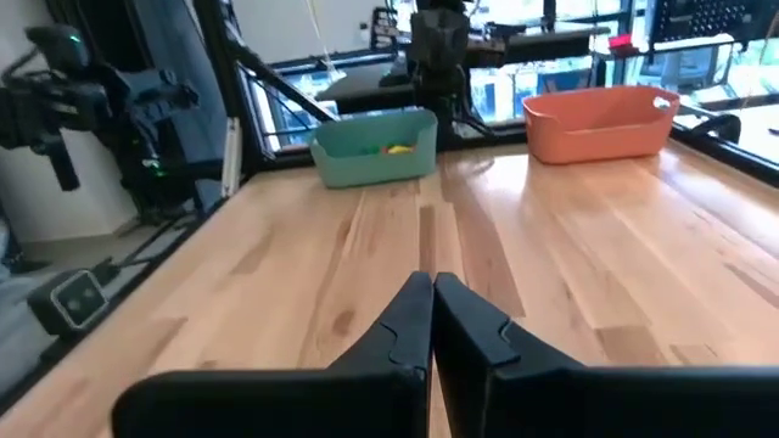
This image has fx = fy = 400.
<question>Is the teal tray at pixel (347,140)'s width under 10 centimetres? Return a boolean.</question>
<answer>false</answer>
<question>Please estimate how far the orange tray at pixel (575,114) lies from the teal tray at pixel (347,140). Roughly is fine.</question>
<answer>39 centimetres</answer>
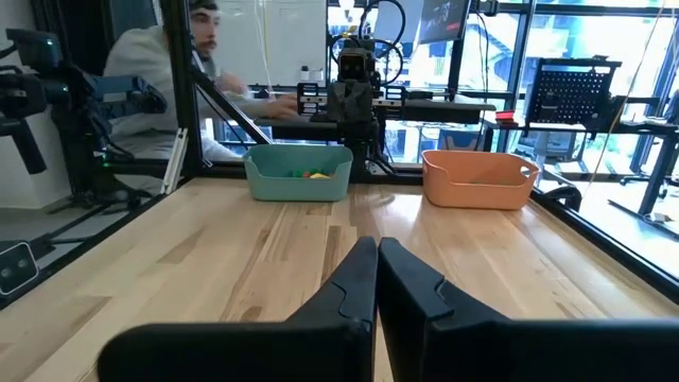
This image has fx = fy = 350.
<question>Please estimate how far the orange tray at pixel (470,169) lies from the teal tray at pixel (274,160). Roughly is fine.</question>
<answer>42 centimetres</answer>
